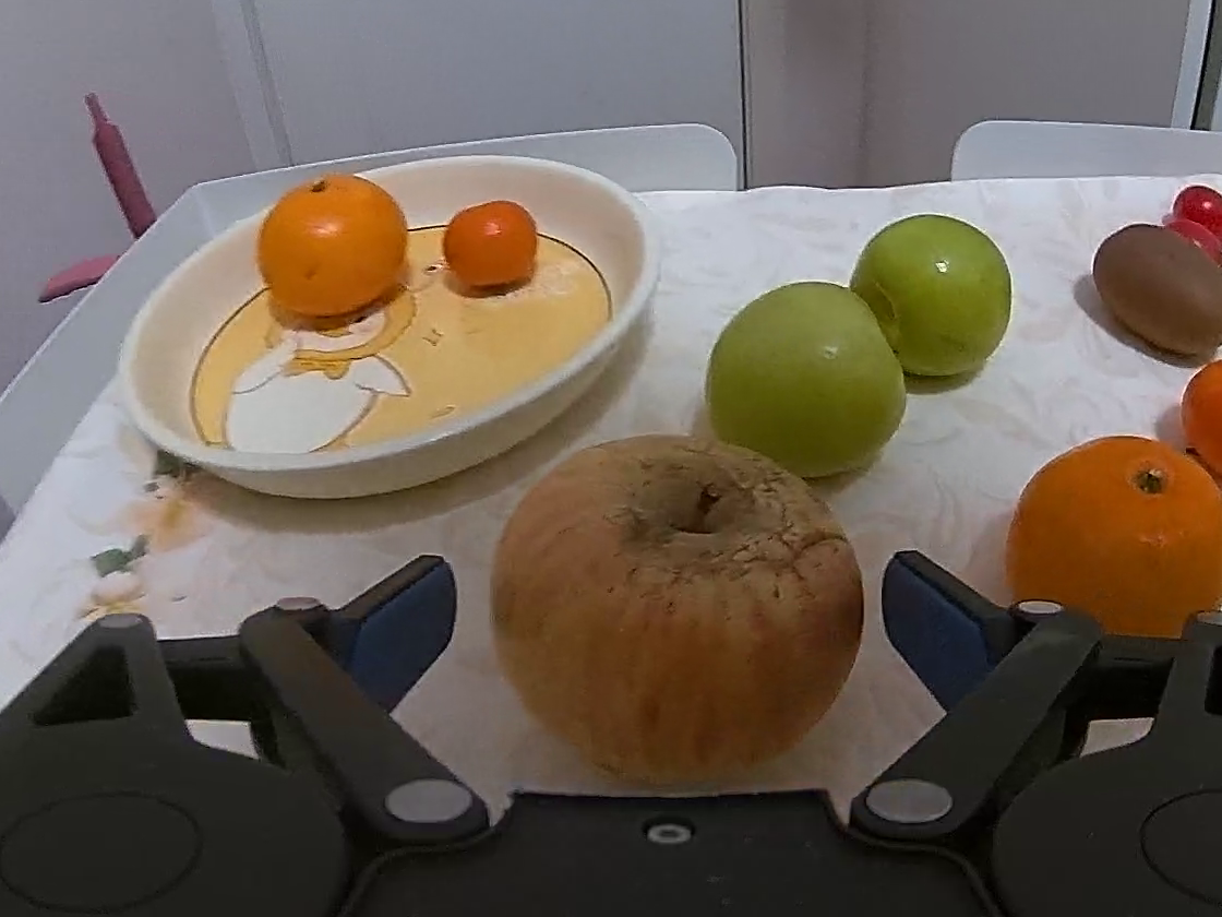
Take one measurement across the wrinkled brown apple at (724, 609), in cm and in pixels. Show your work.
Physical size ≈ 6.4 cm
Edges: (491, 609), (863, 609)
Size in the image = 863 - 491 = 372 px
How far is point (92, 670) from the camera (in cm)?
7.5
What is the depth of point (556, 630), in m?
0.124
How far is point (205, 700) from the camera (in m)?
0.082
